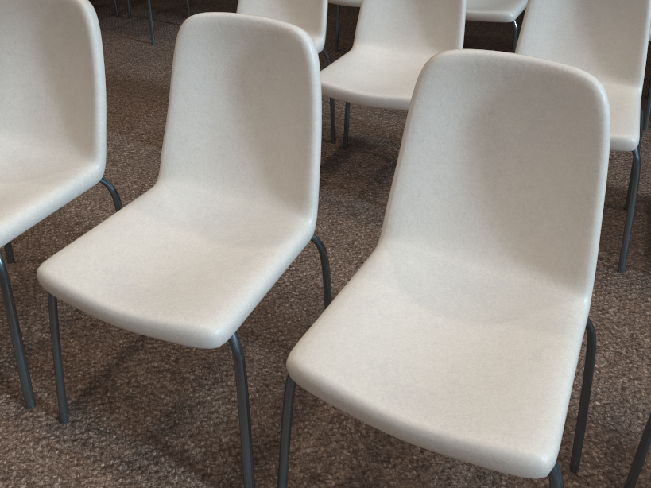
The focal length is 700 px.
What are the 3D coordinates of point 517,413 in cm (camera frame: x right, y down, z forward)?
(29, 26, 114)

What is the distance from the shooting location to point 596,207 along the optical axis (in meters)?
1.31

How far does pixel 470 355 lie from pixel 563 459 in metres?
0.57

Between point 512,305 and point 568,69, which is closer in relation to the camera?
point 568,69

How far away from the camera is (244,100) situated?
5.30ft

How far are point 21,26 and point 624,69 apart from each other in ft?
6.25

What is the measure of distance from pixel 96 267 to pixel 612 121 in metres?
1.55

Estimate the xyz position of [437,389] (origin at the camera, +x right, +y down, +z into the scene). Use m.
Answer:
(0.18, 0.23, 1.21)

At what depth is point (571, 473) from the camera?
1.65 m

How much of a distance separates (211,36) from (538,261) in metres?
0.87

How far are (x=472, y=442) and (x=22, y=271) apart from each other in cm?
162

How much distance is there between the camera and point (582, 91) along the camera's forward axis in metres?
1.25

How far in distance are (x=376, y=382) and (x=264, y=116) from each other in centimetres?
69

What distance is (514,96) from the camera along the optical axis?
1.34 m

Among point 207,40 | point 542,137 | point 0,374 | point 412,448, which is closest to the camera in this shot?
point 542,137

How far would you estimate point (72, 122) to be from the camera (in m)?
1.83

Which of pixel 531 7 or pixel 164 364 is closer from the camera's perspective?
pixel 164 364

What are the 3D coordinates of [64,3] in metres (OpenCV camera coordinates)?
(-0.67, -0.61, 1.69)

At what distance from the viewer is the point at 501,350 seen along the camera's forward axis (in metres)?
1.28

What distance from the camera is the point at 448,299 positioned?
4.61 ft

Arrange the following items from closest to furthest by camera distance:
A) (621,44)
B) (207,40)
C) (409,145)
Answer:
(409,145) → (207,40) → (621,44)

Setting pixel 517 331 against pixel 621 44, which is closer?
pixel 517 331

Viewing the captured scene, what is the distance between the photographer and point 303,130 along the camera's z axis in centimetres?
154
